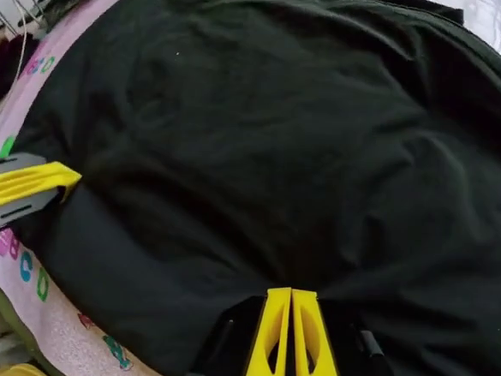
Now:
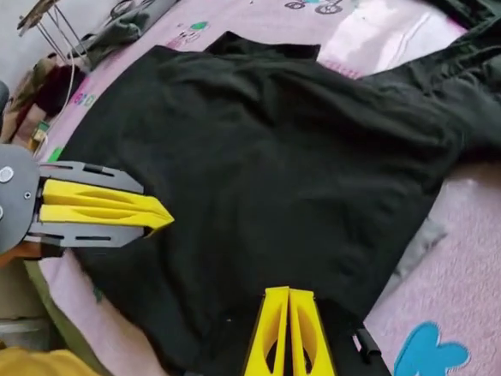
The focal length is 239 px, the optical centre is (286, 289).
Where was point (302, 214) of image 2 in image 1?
[493, 265]
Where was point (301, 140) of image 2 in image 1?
[472, 148]
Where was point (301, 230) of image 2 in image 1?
[494, 287]
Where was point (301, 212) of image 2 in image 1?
[492, 262]
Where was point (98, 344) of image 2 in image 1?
out of view
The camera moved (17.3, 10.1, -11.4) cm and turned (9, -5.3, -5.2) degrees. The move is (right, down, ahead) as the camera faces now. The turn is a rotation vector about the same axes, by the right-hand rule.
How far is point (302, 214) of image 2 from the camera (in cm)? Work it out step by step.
Same point in image 1: (493, 265)
Lens distortion: too large to triangulate
Depth by eye: about 25.5 cm
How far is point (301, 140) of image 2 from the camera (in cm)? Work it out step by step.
Same point in image 1: (472, 148)
Lens distortion: too large to triangulate
Depth by eye: about 26.7 cm
